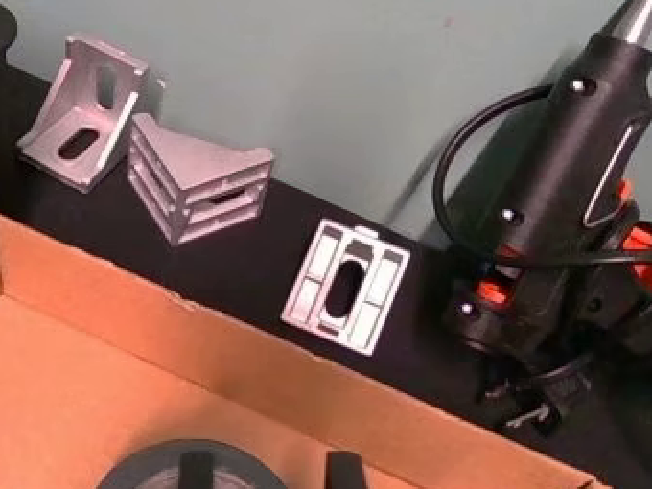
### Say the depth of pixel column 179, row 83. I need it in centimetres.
31.8

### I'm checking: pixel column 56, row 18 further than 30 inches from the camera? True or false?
false

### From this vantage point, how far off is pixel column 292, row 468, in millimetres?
234

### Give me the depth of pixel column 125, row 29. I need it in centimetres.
30.9

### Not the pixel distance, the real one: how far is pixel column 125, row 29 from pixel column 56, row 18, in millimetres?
34

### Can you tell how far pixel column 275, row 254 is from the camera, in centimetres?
29.2

